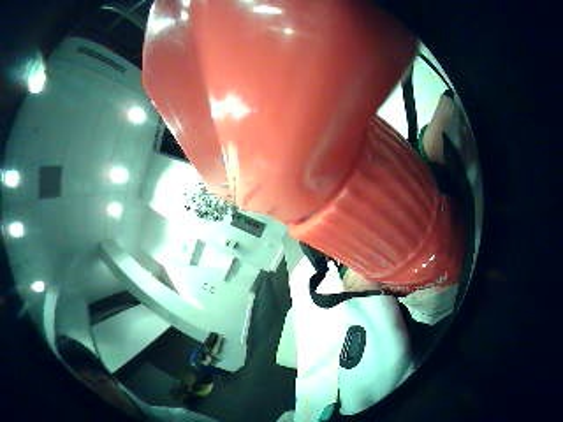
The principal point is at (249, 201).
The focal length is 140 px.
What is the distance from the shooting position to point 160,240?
8.876ft

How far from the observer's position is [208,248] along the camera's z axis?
252.9 centimetres

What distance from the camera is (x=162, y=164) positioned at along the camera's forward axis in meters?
2.746

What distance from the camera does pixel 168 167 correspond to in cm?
271.9

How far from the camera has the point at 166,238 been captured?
2689mm
